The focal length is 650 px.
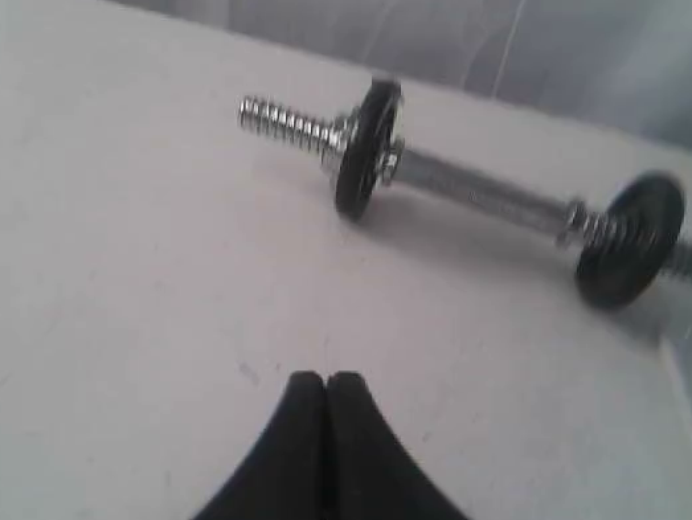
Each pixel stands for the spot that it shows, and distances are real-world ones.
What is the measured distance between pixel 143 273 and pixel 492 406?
0.199m

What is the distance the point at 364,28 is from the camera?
2.301 feet

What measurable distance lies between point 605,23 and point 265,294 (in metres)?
0.523

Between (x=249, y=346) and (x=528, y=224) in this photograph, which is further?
(x=528, y=224)

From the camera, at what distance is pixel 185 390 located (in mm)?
301

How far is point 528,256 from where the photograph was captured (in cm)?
46.4

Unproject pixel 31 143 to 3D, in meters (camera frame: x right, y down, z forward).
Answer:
(-0.210, -0.077, 0.426)

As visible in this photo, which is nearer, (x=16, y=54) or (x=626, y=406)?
(x=626, y=406)

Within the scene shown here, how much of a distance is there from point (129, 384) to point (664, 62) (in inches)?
25.79

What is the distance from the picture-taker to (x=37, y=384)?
0.928 ft

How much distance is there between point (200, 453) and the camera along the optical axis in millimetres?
278

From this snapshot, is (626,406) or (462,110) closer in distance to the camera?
(626,406)

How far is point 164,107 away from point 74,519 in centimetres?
34.8

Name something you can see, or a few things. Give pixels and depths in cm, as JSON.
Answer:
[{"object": "dumbbell bar", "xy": [478, 195], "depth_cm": 41.6}]

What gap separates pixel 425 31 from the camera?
0.703 m

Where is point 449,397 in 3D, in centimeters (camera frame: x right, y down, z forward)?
(5.3, 7.0, 33.9)

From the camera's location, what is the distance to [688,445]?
1.192 feet

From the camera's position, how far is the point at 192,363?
31.4cm
